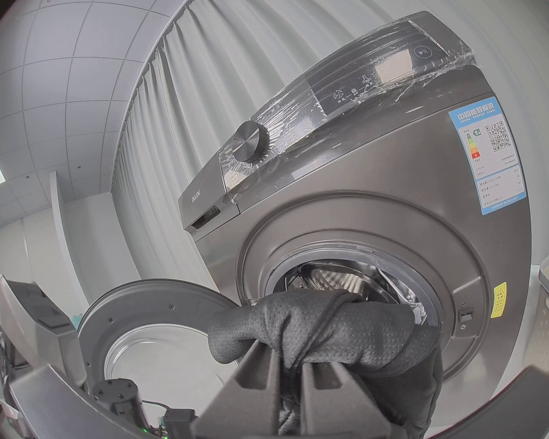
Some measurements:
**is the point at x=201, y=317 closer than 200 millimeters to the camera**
no

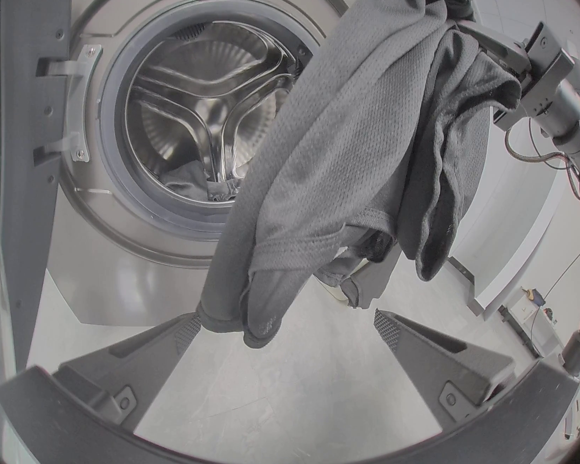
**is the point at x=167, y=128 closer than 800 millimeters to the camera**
yes

